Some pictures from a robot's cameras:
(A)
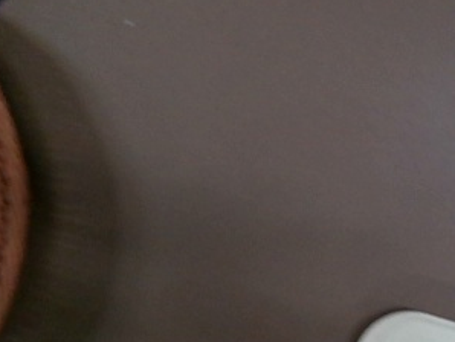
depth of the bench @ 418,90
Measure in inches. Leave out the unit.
13.4
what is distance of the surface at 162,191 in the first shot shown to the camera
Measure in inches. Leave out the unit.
14.9
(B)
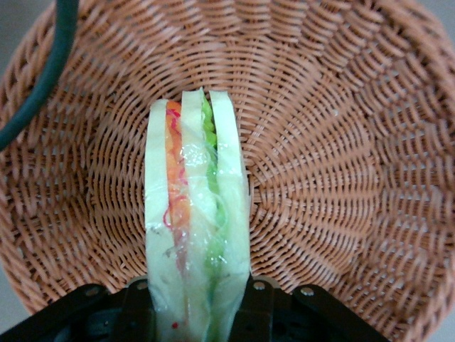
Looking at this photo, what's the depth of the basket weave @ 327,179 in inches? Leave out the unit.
7.7
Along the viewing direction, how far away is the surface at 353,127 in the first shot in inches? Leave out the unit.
13.7
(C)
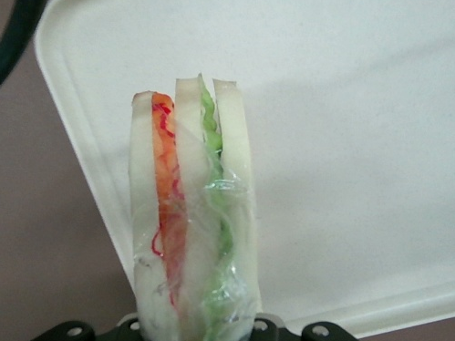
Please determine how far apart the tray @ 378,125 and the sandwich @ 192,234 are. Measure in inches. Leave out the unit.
6.2
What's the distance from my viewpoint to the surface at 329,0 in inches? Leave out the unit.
8.2
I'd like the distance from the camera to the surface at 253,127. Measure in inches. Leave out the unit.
8.9
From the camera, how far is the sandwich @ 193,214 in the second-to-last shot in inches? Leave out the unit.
4.5
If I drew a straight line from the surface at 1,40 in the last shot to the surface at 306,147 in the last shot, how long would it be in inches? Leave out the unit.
7.9
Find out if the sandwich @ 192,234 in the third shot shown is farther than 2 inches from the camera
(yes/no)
yes
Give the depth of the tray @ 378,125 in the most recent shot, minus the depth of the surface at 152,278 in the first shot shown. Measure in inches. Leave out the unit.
-6.4
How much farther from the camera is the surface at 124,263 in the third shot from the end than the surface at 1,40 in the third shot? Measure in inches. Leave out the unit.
6.3
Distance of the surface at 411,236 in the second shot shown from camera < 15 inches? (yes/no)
yes
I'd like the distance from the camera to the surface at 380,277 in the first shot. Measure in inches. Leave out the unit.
13.5
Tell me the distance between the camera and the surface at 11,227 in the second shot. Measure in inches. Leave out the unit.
6.6
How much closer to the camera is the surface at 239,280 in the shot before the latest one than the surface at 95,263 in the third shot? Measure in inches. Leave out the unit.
5.7
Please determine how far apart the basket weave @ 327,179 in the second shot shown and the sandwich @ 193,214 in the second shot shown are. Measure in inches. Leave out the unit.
4.6
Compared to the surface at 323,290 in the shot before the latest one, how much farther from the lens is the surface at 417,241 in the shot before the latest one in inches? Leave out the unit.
2.5
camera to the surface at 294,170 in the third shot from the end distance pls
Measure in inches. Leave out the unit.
14.1
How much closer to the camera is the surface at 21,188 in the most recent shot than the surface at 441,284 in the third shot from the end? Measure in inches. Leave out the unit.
3.3
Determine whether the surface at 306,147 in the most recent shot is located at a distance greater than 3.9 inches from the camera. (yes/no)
yes
